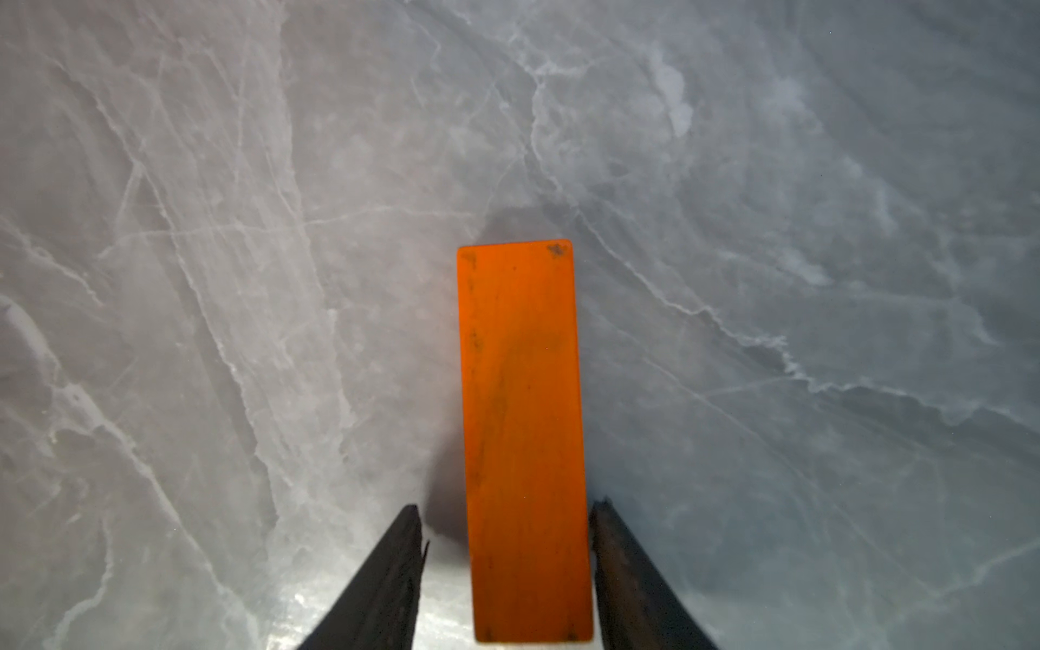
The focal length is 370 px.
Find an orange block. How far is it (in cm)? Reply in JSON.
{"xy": [518, 312], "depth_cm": 8.5}
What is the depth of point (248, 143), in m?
0.11
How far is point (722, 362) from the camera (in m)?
0.10
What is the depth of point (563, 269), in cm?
8.5
